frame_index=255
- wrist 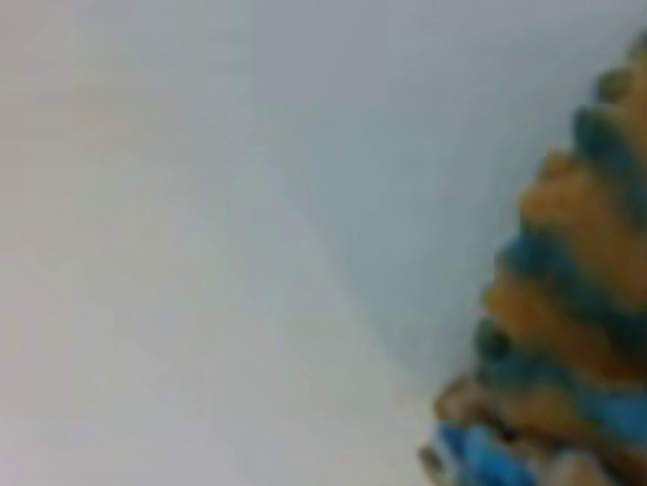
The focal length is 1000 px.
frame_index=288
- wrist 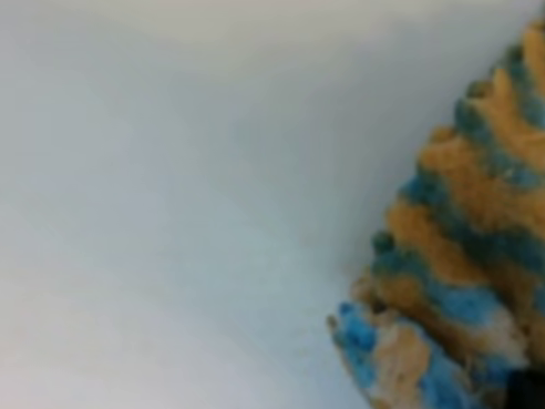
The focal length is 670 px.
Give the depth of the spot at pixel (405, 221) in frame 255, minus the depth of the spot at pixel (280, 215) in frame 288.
-0.039 m
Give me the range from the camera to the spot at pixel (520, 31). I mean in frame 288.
0.181 m
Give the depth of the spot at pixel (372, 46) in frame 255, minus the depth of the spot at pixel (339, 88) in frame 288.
-0.041 m
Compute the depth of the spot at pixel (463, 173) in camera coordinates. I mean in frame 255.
0.143 m
